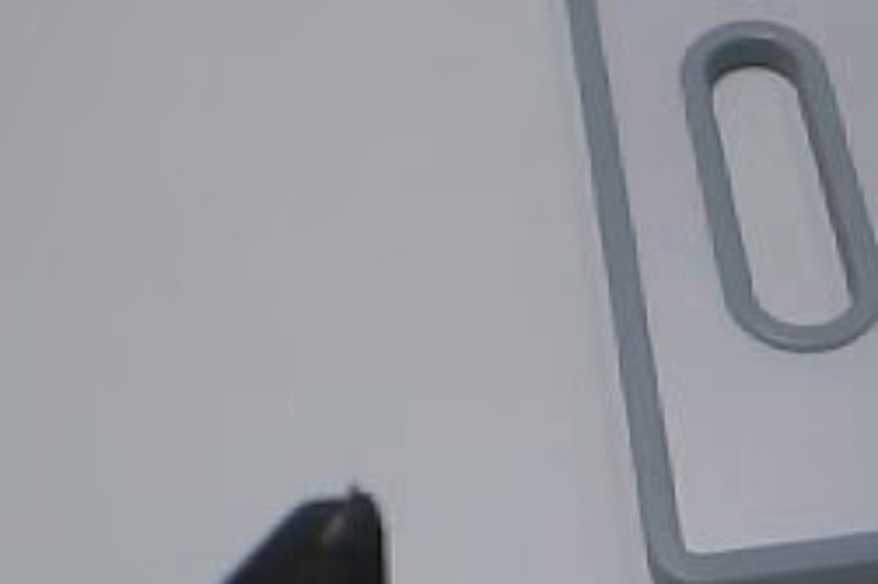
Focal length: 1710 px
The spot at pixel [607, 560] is 0.00m above the work surface.
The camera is 0.34m above the work surface.
